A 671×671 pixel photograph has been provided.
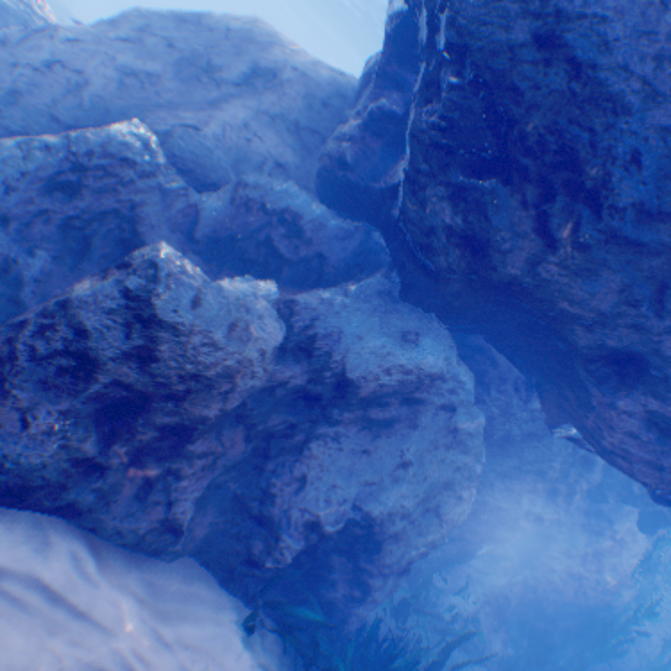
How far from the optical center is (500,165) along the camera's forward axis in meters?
5.69

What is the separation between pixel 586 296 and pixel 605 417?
1514 mm

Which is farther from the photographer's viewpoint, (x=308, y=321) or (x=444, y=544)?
(x=444, y=544)

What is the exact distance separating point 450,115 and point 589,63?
1.45m

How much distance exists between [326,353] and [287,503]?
69.8 inches

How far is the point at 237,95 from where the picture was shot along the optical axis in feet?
27.6

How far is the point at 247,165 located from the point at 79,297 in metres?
3.84

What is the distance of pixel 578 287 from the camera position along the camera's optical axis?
5.41 metres

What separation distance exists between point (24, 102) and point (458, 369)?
6.56 m

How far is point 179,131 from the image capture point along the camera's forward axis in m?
7.59

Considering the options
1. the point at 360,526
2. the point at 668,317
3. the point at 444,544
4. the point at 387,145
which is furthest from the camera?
the point at 444,544

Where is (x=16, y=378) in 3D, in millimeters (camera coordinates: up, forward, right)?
(-344, 4903, -2395)

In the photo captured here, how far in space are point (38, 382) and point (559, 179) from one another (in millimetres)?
4808

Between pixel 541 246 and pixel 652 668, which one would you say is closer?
pixel 541 246

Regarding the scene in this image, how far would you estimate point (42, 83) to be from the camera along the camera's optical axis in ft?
27.3

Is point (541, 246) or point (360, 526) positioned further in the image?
point (360, 526)

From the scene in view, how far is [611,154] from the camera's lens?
487cm

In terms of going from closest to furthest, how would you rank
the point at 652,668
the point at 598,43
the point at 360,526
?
the point at 598,43 < the point at 360,526 < the point at 652,668

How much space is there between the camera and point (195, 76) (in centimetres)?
864

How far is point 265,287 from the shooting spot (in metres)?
5.92

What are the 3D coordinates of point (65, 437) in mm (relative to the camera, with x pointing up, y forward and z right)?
(-828, 4996, -2099)

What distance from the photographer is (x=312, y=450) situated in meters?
6.71

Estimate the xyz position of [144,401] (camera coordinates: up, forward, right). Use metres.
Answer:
(-0.59, 5.38, -1.62)
